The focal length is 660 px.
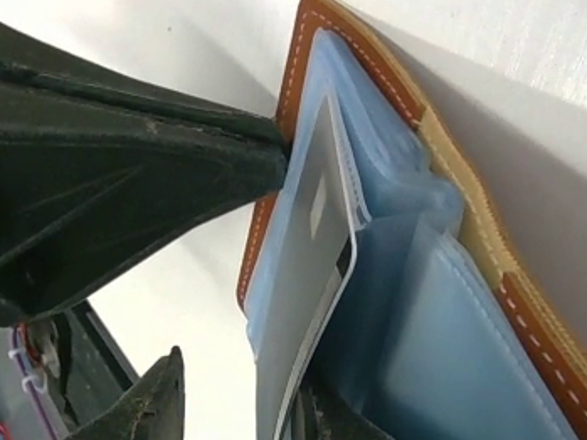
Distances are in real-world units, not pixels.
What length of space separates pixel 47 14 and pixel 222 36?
6.20 inches

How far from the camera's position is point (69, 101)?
146 mm

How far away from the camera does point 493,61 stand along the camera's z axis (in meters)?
0.126

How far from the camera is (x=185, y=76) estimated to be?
0.221m

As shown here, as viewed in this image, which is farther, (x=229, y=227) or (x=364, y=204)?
(x=229, y=227)

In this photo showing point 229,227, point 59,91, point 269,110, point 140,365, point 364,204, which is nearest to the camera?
point 364,204

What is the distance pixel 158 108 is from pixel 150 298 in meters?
0.149

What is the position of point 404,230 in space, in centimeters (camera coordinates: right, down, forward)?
(1.9, 0.2, 11.3)

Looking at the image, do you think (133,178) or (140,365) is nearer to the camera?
(133,178)

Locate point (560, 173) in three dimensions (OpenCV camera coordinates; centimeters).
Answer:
(4.7, -0.8, 11.9)

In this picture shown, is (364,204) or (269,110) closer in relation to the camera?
(364,204)

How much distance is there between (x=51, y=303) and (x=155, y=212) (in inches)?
1.49

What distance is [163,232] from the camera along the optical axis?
6.81 inches

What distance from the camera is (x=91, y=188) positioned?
0.157 metres

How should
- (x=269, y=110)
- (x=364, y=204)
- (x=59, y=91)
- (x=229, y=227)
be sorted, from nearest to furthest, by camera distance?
(x=364, y=204) < (x=59, y=91) < (x=269, y=110) < (x=229, y=227)

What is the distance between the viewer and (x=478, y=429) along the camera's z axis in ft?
0.324

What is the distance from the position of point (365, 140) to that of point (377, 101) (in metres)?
0.014

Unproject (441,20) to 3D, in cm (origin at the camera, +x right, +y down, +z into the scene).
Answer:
(2.9, -3.9, 13.4)

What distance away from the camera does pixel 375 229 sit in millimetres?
113

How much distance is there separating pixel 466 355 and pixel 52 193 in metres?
0.104

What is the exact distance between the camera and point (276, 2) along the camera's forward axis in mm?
175

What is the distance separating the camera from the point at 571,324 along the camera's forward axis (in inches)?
4.83

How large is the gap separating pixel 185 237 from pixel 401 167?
146mm
